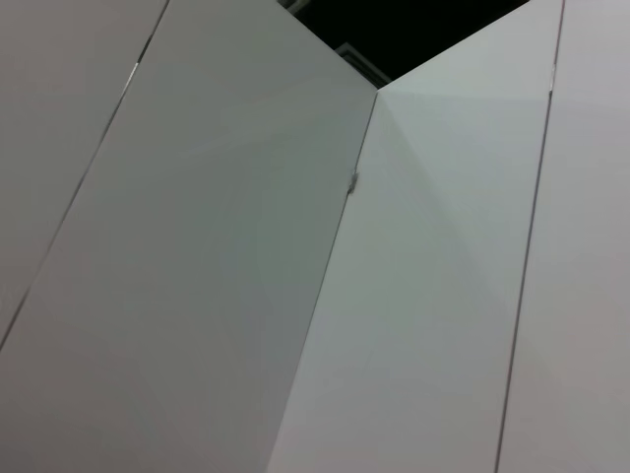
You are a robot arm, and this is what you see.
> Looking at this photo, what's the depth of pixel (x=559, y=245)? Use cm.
61.6cm
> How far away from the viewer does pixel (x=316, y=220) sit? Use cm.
97.8cm
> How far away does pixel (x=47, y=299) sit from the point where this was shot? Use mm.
726mm
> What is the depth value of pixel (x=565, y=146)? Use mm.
671mm
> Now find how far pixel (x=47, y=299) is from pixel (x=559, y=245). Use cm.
58.9cm
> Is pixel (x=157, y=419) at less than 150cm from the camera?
yes
